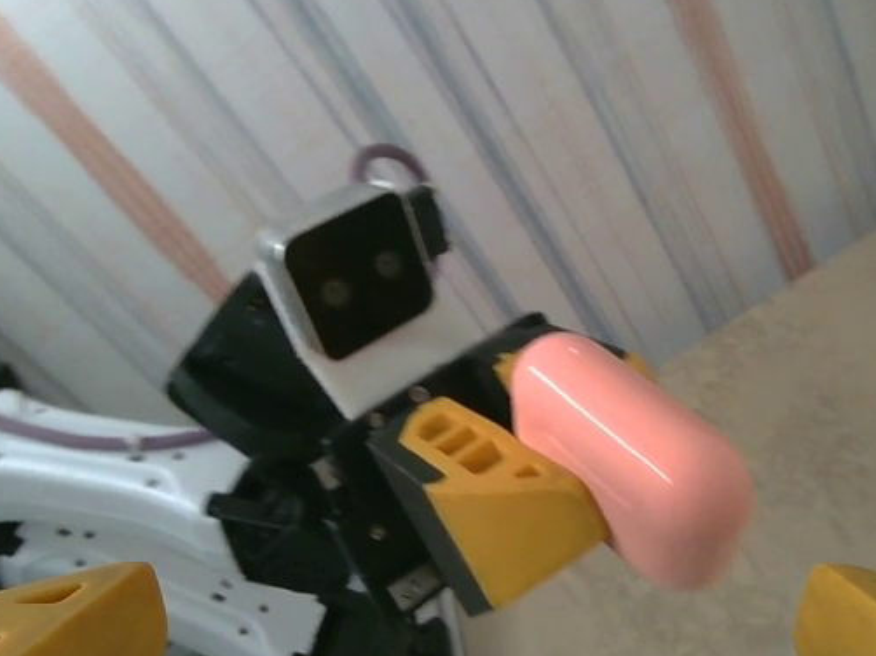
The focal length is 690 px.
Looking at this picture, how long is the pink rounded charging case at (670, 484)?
My estimate is 6.0 centimetres.

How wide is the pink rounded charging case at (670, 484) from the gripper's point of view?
Somewhere near 2.6 centimetres.

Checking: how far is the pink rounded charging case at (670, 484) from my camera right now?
It's 12.8 centimetres away.

